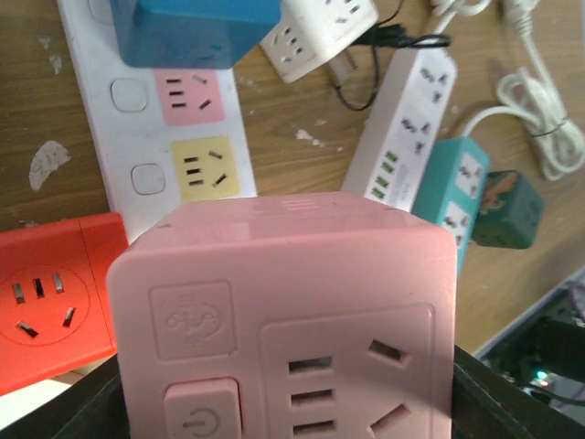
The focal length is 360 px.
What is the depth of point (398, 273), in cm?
6.2
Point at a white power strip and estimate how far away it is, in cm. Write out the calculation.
Position in the image: (167, 127)
Edge pixels: (89, 122), (234, 84)
Size in pixels = √((234 - 89)² + (122 - 84)²) = 150 px
Actual size ≈ 7.9 cm
Depth = focal length · actual size / size in pixels = 360 · 7.9 / 150 = 19.0 cm
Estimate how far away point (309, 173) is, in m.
0.269
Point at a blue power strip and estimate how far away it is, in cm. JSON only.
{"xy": [448, 201], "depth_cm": 30.7}
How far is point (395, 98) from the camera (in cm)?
28.0
